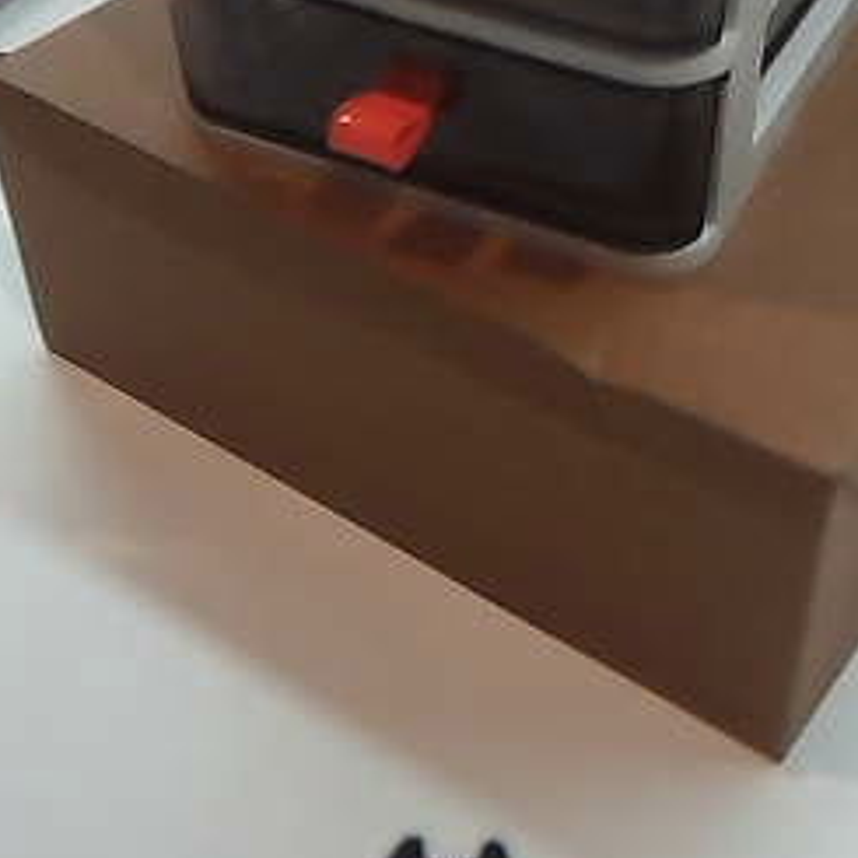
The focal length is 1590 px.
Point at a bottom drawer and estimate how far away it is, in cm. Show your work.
Pixel: (551, 145)
Edges: (178, 58), (713, 172)
Span in the image = √((713 − 178)² + (172 − 58)²) = 547 px
Physical span ≈ 12.0 cm
Depth = focal length × physical span ÷ span in the image = 1590 × 12.0 ÷ 547 = 34.9 cm
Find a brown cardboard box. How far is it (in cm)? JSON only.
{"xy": [691, 471], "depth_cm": 31.8}
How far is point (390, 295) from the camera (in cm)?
34.1
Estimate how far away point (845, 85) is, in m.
0.398
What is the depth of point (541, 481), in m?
0.345
